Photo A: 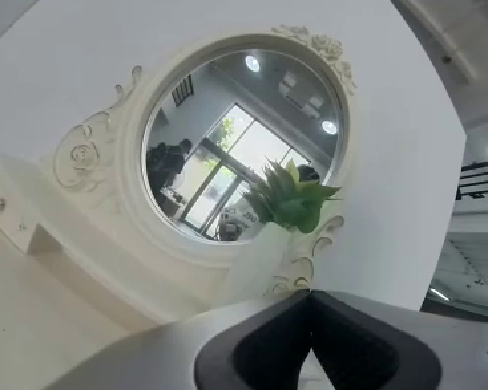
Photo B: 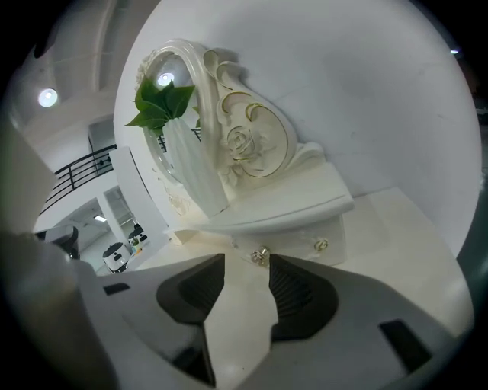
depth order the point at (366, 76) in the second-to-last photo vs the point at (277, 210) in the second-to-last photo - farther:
The point at (366, 76) in the second-to-last photo
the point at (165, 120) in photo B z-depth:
18.0 cm
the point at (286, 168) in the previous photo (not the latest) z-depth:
34.4 cm
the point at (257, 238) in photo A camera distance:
35.3 cm
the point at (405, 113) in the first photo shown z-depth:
53.0 cm
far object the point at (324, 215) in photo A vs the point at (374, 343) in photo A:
The point at (324, 215) in photo A
